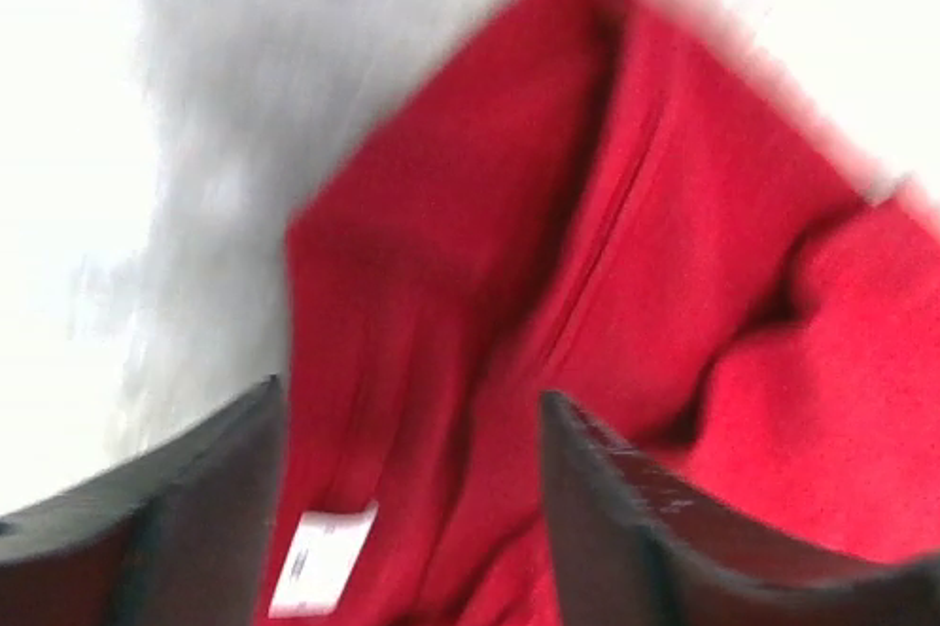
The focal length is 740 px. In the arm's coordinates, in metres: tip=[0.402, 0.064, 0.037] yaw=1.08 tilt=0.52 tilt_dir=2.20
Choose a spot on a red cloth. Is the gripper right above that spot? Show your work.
Red cloth: pixel (587, 216)
Where the gripper would land: (394, 361)
Offset right in the picture ≈ 0.038 m
Offset up in the picture ≈ 0.034 m
Picture right, in the arm's axes = (cos(yaw), sin(yaw)) = (cos(1.08), sin(1.08)) = (0.471, 0.882)
Picture up, in the arm's axes = (-sin(yaw), cos(yaw)) = (-0.882, 0.471)
Move = offset right * picture right + offset up * picture up = 0.038 * (0.471, 0.882) + 0.034 * (-0.882, 0.471) = (-0.012, 0.050) m
Goal = tip + move = (0.402, 0.064) + (-0.012, 0.050) = (0.390, 0.114) m
Length of the move = sqrt((-0.012)^2 + 0.050^2) = 0.051 m
Lined up (within 0.02 m)? 0.051 >= 0.02, so no
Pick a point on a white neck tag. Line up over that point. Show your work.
White neck tag: pixel (326, 545)
Where the gripper would land: (394, 361)
Offset right in the picture ≈ -0.017 m
Offset up in the picture ≈ -0.052 m
Picture right, in the arm's axes = (cos(yaw), sin(yaw)) = (cos(1.08), sin(1.08)) = (0.471, 0.882)
Picture up, in the arm's axes = (-sin(yaw), cos(yaw)) = (-0.882, 0.471)
Move = offset right * picture right + offset up * picture up = -0.017 * (0.471, 0.882) + (-0.052) * (-0.882, 0.471) = (0.038, -0.039) m
Goal = tip + move = (0.402, 0.064) + (0.038, -0.039) = (0.440, 0.025) m
Length of the move = sqrt(0.038^2 + (-0.039)^2) = 0.054 m
Lined up before moving (within 0.02 m)? 0.054 >= 0.02, so no
